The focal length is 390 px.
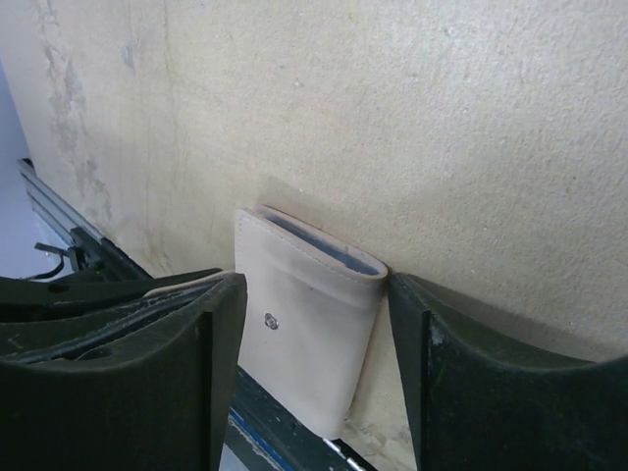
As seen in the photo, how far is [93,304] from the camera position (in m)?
0.178

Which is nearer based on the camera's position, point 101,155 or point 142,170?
point 142,170

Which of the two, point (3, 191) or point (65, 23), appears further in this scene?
point (3, 191)

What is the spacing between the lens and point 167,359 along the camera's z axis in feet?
0.243

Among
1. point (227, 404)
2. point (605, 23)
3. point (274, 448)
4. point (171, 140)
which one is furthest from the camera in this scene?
point (274, 448)

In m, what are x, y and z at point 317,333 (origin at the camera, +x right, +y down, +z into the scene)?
(-0.001, 0.041, 0.169)

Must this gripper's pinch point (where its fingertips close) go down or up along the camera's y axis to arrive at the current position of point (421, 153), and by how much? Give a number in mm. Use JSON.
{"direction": "up", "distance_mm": 44}

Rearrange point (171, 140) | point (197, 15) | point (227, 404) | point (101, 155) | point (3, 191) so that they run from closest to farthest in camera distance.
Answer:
point (227, 404), point (197, 15), point (171, 140), point (101, 155), point (3, 191)

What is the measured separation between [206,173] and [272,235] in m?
0.080

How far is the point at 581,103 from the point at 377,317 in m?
0.106

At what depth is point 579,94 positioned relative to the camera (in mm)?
93

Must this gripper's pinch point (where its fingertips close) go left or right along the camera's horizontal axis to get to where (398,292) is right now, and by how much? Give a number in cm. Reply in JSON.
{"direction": "right", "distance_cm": 2.9}

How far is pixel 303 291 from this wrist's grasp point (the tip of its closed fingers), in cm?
1.7

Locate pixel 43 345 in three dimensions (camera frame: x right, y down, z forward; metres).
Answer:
(-0.110, 0.042, 0.151)

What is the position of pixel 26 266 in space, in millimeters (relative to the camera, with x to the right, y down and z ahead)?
(-461, 40, 596)

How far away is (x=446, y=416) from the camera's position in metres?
0.084

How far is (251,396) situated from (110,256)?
0.216 m

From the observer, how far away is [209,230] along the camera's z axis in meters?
0.240

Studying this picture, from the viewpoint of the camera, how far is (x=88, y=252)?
0.411 meters

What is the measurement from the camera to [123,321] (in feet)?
0.559

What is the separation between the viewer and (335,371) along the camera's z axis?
0.173 meters

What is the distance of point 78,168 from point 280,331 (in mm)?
314

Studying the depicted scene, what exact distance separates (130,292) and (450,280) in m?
0.148

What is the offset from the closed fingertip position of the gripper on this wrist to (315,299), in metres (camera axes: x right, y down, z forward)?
(-0.001, 0.009, 0.012)

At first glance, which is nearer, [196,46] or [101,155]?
[196,46]

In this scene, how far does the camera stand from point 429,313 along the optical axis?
10.1 centimetres

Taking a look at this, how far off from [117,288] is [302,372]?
100 millimetres
